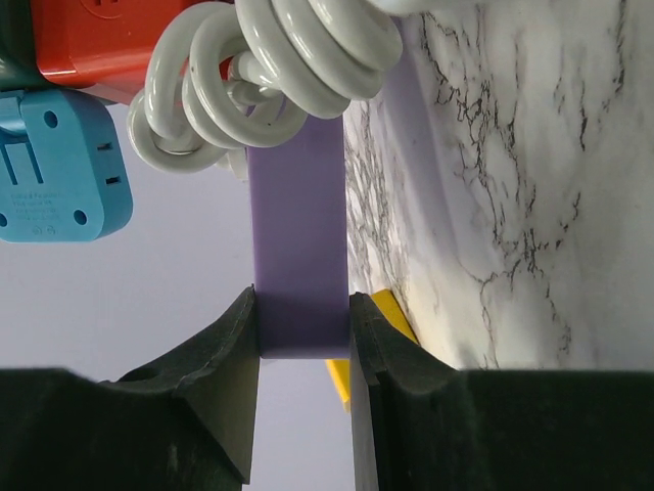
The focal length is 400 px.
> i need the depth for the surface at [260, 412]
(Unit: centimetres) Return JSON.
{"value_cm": 63.4}
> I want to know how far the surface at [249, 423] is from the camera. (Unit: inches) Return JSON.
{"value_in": 4.6}
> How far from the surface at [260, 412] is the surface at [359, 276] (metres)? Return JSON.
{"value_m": 0.361}
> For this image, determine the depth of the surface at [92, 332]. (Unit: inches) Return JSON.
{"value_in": 24.7}
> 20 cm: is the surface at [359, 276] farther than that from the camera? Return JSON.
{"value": true}
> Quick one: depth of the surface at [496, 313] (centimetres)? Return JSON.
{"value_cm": 14.9}
